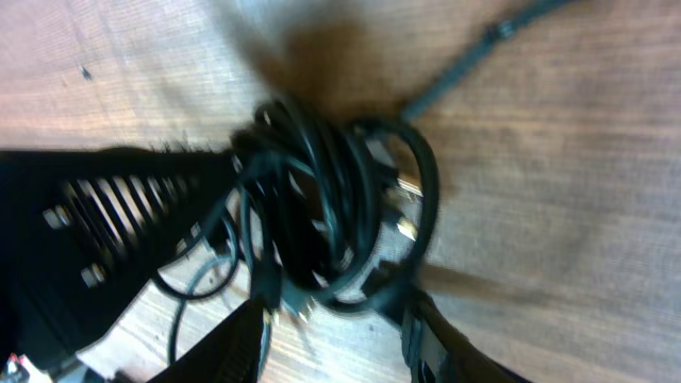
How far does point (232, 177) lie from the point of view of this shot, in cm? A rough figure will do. 15 cm.
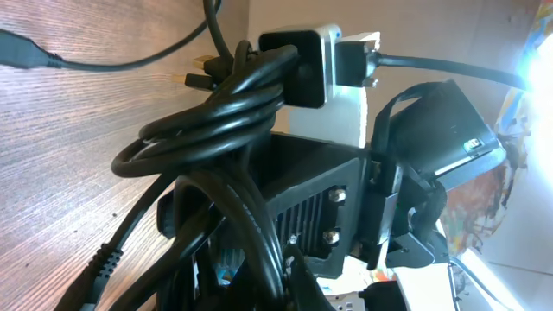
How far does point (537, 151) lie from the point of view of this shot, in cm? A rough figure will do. 216 cm.
